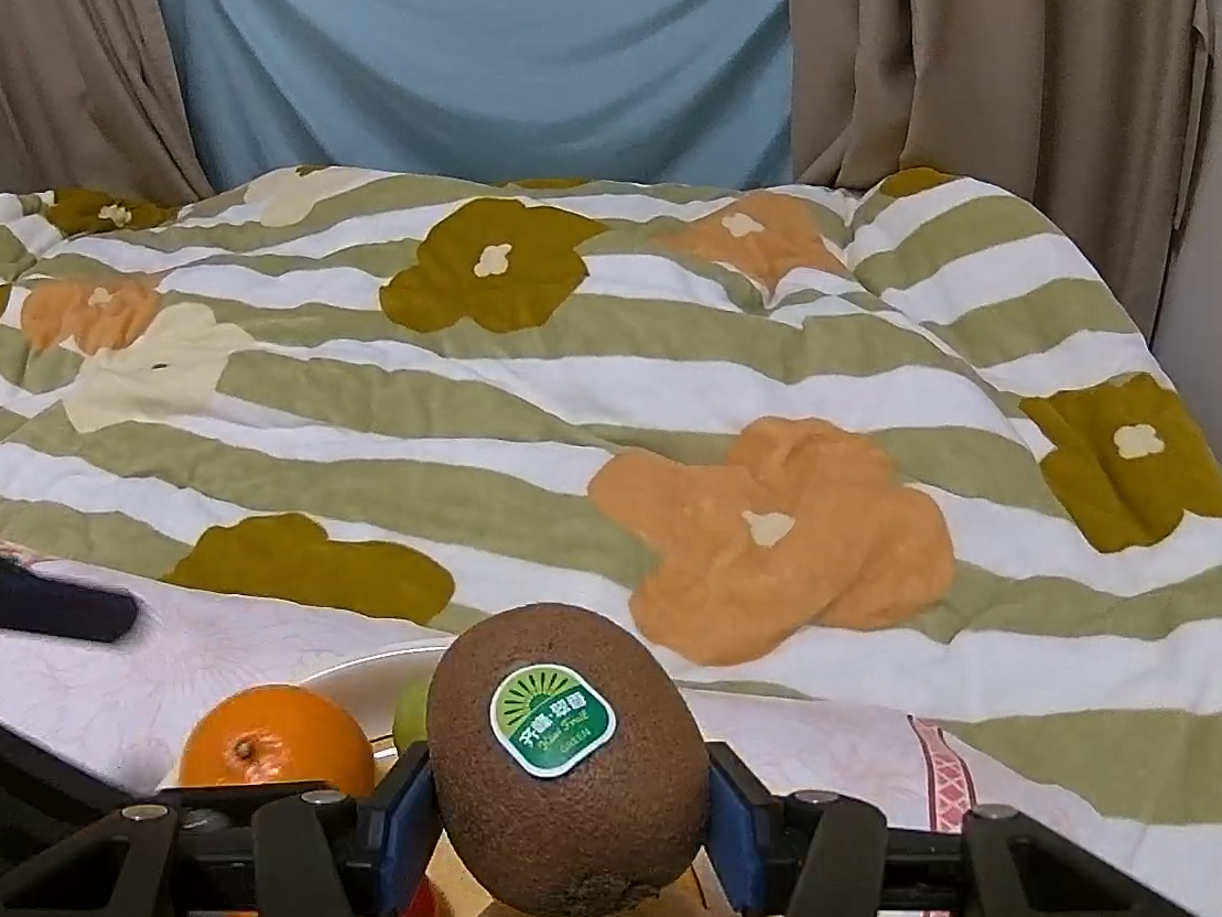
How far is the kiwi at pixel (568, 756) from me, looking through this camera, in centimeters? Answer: 11.8
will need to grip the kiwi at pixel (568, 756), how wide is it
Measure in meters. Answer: 0.043
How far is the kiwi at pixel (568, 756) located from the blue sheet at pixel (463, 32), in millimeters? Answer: 1440
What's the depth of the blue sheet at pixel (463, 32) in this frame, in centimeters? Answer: 119.5
